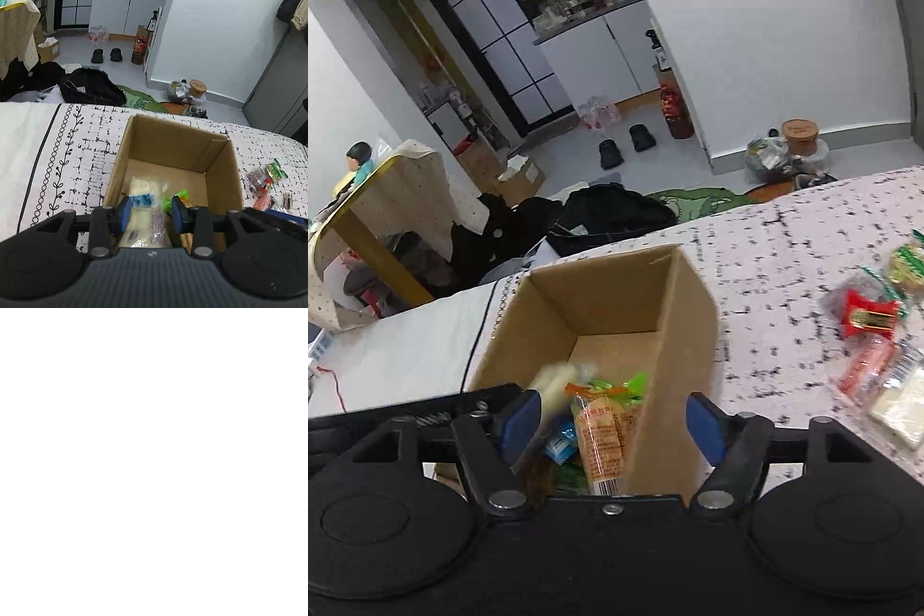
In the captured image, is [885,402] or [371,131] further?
[371,131]

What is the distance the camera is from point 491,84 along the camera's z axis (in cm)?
252.7

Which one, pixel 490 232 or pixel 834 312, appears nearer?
pixel 834 312

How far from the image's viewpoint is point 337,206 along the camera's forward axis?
0.58 metres

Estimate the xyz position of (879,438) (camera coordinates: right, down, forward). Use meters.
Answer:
(0.187, 0.091, 0.186)

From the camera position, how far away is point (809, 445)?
0.236ft

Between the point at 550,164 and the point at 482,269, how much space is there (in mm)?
1076

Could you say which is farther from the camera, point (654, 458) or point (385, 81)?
point (385, 81)

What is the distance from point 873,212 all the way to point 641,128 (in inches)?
63.33

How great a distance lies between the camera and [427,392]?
44.2 centimetres

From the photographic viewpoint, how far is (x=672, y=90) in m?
1.43

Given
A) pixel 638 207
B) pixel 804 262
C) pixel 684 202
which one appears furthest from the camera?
pixel 684 202

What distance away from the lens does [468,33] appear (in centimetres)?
212.9

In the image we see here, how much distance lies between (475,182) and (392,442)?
75.20 inches

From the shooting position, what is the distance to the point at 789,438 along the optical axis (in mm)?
80

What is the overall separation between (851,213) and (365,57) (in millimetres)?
1869

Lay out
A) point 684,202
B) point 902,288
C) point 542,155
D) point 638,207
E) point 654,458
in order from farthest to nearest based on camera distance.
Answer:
point 542,155 > point 684,202 > point 638,207 > point 902,288 > point 654,458

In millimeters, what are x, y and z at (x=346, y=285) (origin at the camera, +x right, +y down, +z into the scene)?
(-1194, -106, 1237)

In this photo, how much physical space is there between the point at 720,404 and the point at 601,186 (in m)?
0.97

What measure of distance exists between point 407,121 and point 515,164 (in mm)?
683

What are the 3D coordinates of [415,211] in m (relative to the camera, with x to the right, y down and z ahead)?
(-0.685, -0.331, 1.043)

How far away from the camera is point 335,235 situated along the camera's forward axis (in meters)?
0.79

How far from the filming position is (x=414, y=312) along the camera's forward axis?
605 mm
